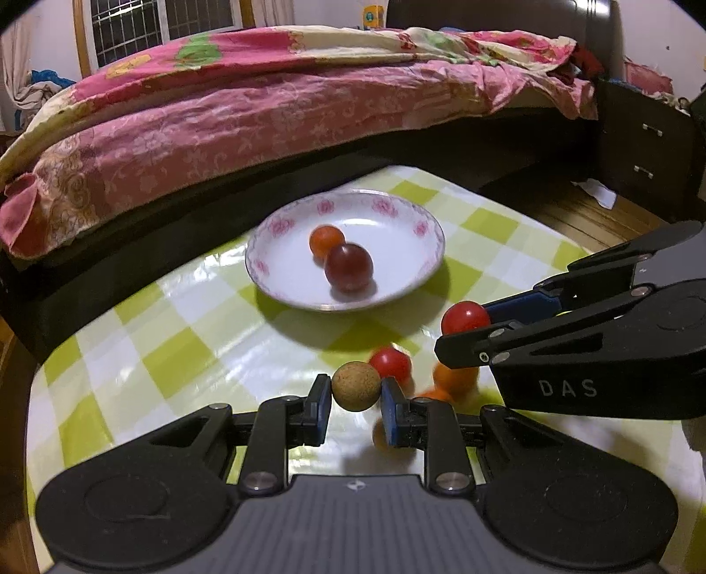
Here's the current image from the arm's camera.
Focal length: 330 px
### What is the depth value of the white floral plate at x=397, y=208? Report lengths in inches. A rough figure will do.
I'd estimate 13 inches.

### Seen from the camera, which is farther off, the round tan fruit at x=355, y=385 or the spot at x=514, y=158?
The spot at x=514, y=158, it's more distant.

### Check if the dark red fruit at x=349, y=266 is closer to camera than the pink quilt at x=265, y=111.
yes

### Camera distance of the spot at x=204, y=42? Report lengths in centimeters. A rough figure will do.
Close to 32 centimeters.

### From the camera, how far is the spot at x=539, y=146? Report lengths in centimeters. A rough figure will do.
Depth: 73 centimeters.

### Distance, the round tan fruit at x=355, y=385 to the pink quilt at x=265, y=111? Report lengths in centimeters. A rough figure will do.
Approximately 33 centimeters.

